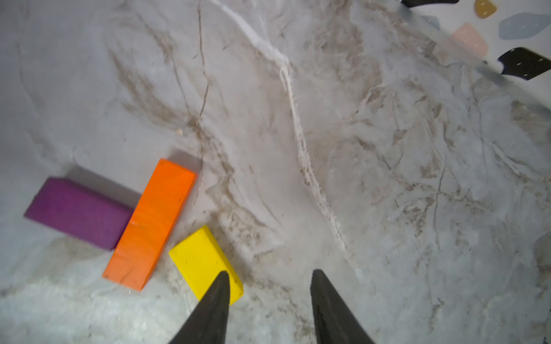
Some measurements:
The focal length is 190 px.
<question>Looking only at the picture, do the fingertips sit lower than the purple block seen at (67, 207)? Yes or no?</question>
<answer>Yes.</answer>
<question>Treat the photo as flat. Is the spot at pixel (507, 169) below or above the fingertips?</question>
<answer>The spot at pixel (507, 169) appears above the fingertips in the photo.</answer>
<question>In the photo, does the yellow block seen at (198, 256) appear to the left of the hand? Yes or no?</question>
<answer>Yes</answer>
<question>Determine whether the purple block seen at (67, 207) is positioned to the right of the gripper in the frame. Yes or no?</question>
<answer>No</answer>
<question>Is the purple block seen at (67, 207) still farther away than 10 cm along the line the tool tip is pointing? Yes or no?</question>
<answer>No</answer>
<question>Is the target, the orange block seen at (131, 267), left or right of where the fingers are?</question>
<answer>Left, no doubt.</answer>
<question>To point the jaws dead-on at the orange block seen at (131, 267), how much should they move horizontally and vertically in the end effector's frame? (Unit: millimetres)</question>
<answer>Go 103 mm left and 33 mm down.</answer>
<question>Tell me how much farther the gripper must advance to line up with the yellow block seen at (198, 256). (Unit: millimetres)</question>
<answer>Close to 43 mm.</answer>
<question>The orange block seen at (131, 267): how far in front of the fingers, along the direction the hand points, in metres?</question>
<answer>Roughly 0.033 m.</answer>
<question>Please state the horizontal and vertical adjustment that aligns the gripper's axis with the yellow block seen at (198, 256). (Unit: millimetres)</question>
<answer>Move 58 mm left and 34 mm down.</answer>
